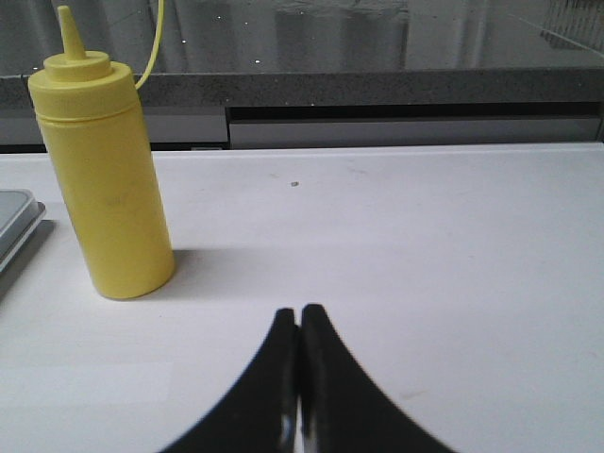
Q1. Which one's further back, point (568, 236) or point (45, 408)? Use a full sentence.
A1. In terms of distance to the camera, between point (568, 236) and point (45, 408) the larger belongs to point (568, 236).

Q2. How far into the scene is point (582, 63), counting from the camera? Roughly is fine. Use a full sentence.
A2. Point (582, 63) lies at roughly 535 mm from the camera.

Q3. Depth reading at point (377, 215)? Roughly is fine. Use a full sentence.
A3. Point (377, 215) has a depth from the camera of 448 mm.

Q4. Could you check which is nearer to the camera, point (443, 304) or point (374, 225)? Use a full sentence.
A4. Out of point (443, 304) and point (374, 225), closest to the camera is point (443, 304).

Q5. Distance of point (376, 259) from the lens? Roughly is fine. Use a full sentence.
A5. Measured from the camera, point (376, 259) is 391 mm away.

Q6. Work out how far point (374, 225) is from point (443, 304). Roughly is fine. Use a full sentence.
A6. Measured in 3D, the distance from point (374, 225) to point (443, 304) is 113 mm.

